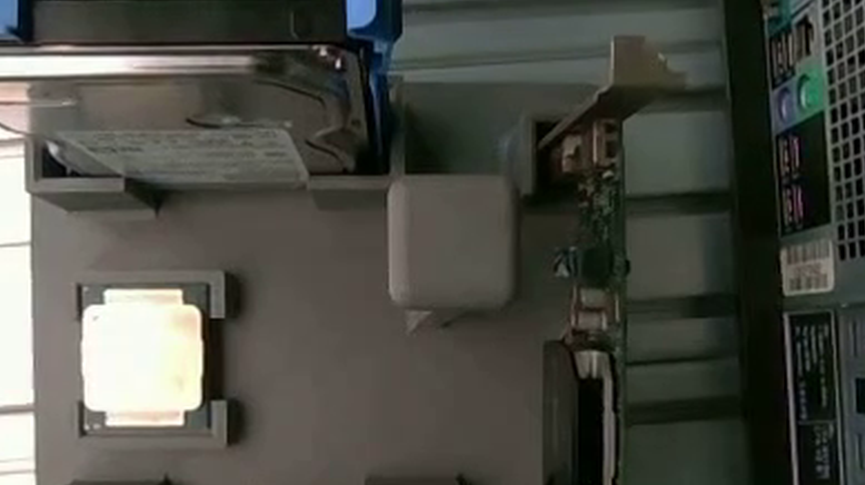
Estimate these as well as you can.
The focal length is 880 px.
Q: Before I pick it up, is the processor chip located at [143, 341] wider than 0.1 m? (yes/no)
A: no
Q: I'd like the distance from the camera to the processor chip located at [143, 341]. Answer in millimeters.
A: The camera is 313 mm from the processor chip located at [143, 341].
